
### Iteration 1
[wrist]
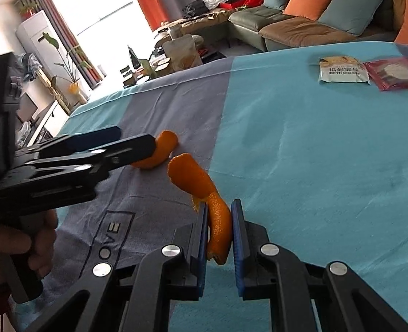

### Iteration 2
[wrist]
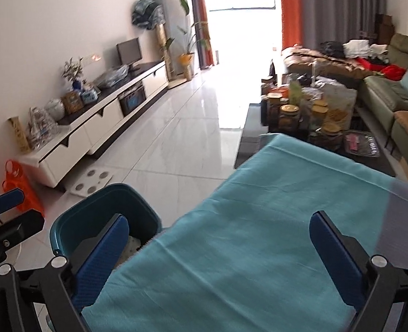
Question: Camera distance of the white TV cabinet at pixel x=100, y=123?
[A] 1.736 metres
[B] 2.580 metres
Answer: [A] 1.736 metres

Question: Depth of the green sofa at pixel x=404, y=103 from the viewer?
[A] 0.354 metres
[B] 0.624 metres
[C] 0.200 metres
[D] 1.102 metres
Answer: [D] 1.102 metres

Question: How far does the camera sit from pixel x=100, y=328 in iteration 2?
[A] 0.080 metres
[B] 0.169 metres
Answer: [B] 0.169 metres

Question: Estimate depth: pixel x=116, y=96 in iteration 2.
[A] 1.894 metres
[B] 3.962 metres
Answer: [A] 1.894 metres

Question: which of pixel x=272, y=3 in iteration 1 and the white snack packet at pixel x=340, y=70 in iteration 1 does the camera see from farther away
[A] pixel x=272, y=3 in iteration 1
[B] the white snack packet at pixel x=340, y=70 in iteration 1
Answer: [A] pixel x=272, y=3 in iteration 1

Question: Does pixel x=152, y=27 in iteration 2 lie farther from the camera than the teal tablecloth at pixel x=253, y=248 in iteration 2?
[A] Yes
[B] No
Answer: [A] Yes

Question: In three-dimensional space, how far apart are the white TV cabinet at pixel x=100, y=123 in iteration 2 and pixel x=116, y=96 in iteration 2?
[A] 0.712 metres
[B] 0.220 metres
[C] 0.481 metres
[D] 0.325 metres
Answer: [D] 0.325 metres

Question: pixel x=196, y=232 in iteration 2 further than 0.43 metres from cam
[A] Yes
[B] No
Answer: [B] No

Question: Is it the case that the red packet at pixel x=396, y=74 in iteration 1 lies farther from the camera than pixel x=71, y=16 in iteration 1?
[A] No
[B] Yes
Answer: [A] No

